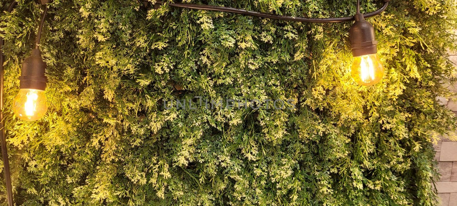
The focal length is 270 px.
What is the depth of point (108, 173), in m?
0.394
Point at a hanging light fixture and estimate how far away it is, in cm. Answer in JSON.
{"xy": [32, 84], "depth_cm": 34.7}
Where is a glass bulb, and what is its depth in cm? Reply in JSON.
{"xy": [30, 104], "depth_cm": 35.2}
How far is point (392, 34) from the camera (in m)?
0.407
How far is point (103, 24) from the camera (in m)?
0.352
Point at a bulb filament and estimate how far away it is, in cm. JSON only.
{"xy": [367, 69], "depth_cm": 37.1}
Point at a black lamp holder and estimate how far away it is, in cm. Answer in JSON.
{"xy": [362, 37], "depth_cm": 36.0}
